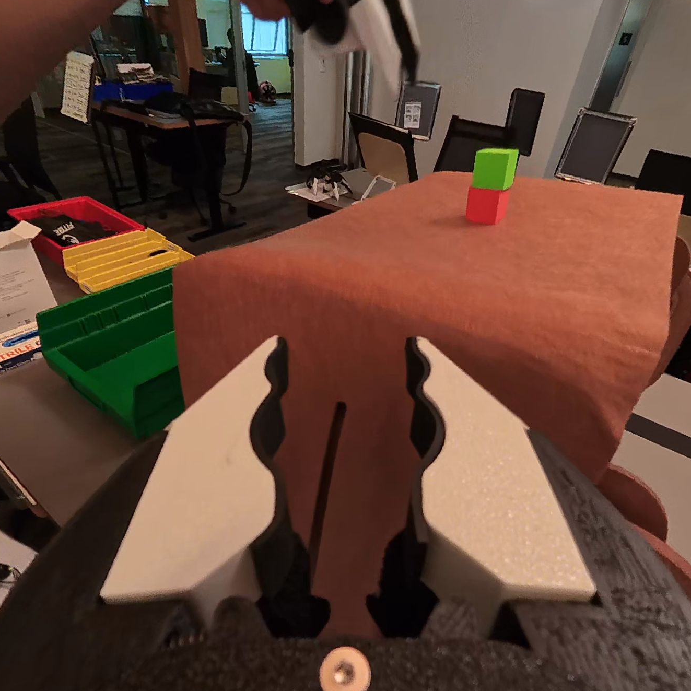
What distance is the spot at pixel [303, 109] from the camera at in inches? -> 205.8 inches.
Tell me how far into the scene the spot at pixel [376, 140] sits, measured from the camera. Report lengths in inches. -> 88.1 inches.
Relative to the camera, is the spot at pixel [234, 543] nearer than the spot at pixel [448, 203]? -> Yes.
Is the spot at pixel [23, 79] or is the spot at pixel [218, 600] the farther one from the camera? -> The spot at pixel [23, 79].
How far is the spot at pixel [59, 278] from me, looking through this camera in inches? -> 54.0 inches.
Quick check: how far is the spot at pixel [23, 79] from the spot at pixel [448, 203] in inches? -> 13.0 inches.
